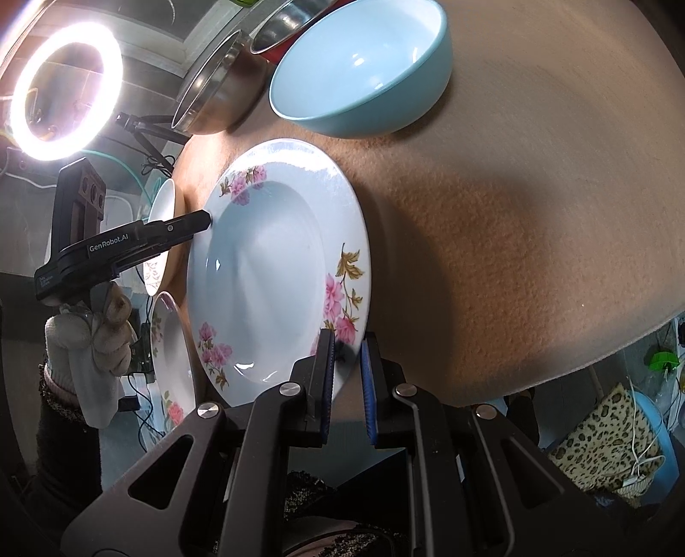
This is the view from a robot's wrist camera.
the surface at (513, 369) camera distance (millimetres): 106
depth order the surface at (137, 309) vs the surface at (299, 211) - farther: surface at (137, 309)
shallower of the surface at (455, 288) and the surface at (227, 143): surface at (455, 288)
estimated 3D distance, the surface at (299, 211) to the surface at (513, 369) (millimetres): 155
